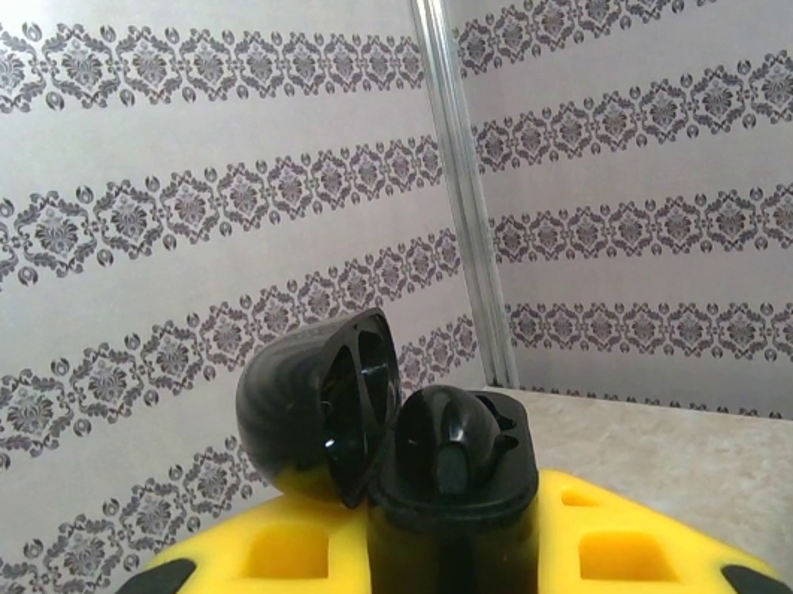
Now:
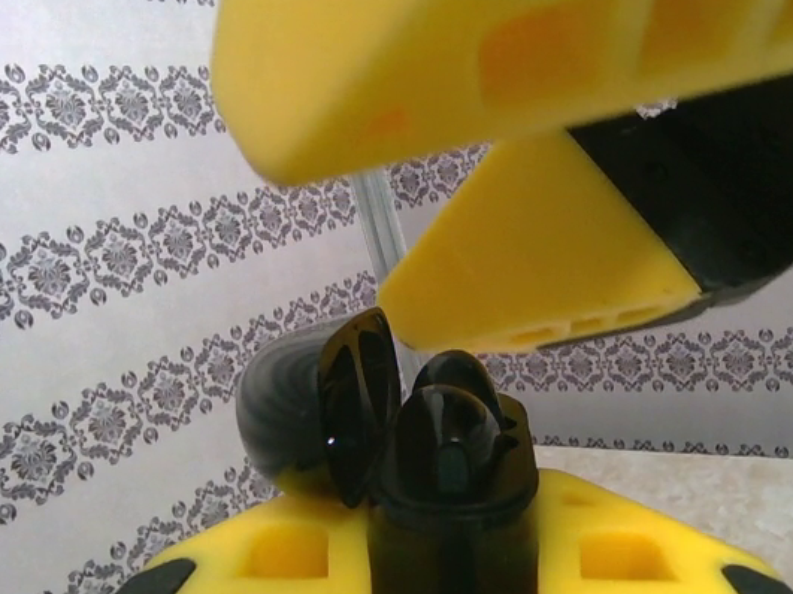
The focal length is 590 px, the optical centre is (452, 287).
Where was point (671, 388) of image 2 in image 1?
[680, 353]
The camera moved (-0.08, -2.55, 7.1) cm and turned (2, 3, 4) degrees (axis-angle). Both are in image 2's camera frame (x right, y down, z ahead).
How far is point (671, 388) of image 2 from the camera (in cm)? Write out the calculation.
In image 1: (680, 353)
Lens distortion: small
Without the rotation = (680, 353) rotated by (-2, -3, -4) degrees = (651, 358)
Shift in y = 358 - 388 = -30 px
Pixels from centre = 358 - 287 = 71 px
Depth = (focal length * move down - pixels from centre * move ahead) / shift = (590 * (-2.55) - 71 * 7.1) / (-30) = (-1504.5 - 504.1) / (-30) = -2008.6 / (-30) = 67.0 cm
